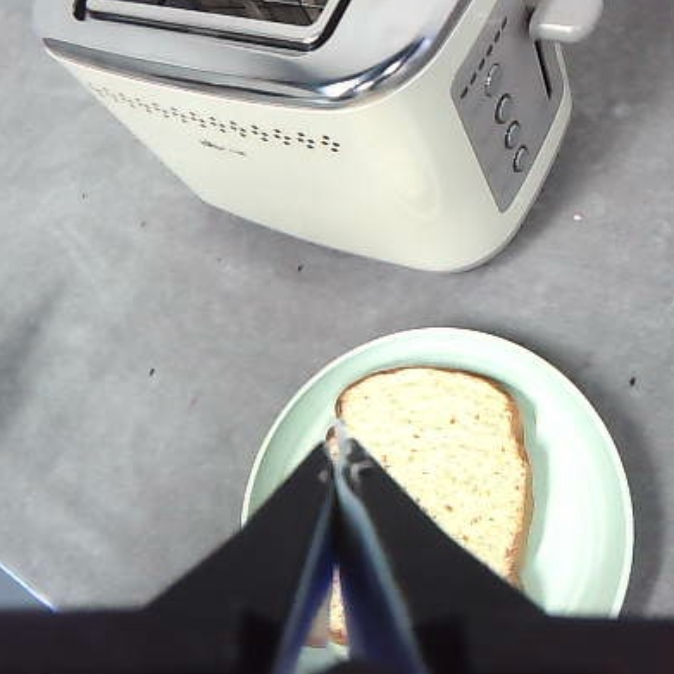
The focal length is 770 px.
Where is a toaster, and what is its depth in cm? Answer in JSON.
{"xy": [354, 90], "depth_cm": 31.1}
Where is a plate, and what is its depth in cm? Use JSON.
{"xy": [576, 571], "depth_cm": 36.9}
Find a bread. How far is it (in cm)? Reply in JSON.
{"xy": [442, 430], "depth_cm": 41.1}
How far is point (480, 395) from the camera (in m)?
0.41
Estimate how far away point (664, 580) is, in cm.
35.8
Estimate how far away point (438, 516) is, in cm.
39.5
